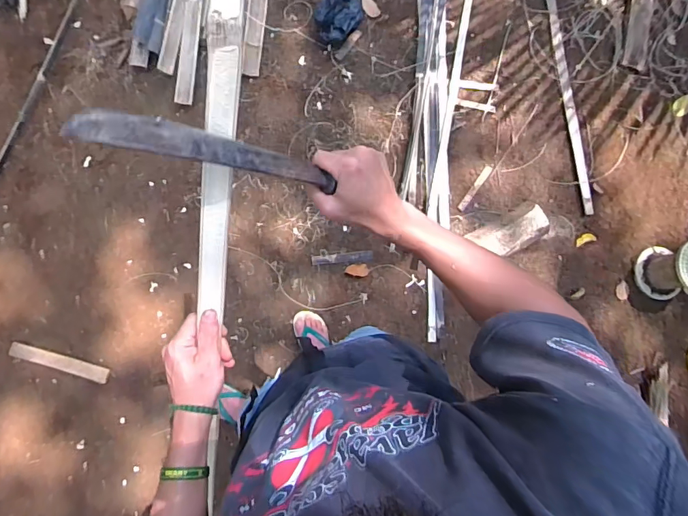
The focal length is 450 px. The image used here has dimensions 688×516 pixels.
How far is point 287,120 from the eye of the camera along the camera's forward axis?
1581mm

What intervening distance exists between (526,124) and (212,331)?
1.540 metres

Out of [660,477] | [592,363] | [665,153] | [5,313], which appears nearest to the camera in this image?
[660,477]

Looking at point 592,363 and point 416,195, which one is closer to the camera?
point 592,363

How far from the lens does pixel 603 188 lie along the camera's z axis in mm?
1637

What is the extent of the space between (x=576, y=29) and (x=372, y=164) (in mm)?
1689

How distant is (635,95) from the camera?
169.5 cm

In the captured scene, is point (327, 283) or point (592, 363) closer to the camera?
point (592, 363)

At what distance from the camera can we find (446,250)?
509 millimetres

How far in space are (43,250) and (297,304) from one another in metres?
0.875

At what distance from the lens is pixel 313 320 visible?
4.884ft

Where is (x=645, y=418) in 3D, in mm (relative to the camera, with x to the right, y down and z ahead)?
(183, 97, 272)

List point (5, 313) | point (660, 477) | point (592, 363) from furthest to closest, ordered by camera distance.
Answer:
point (5, 313)
point (592, 363)
point (660, 477)

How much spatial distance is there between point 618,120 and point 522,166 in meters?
0.404

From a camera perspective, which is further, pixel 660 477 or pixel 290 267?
pixel 290 267

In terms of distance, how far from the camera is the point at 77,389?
4.752 feet

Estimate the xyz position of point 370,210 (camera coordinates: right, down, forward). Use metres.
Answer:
(0.030, -0.054, 0.511)

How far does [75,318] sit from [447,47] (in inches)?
64.07

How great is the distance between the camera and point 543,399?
281mm

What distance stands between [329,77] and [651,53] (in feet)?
4.171

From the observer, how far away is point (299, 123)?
158.1 centimetres

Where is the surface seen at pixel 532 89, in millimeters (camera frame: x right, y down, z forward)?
(713, -638, 1692)

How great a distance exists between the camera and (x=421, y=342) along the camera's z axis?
1.531 meters
